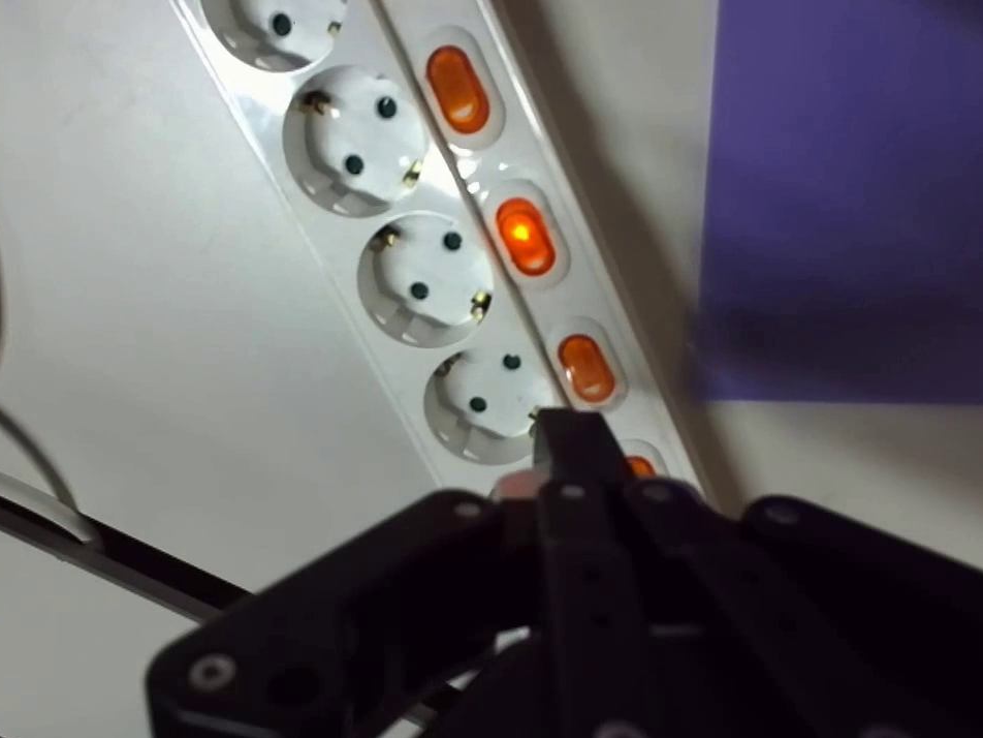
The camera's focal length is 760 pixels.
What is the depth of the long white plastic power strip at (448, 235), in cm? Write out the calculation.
True size ~ 7.2 cm
Endpoints: (337, 297), (564, 172)
Size in pixels = sqrt((564 - 337)**2 + (297 - 172)**2) = 259 px
Depth = focal length * true size / size in pixels = 760 * 7.2 / 259 = 21.1 cm
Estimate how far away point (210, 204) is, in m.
0.26
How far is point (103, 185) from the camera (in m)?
0.26
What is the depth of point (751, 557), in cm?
10.2
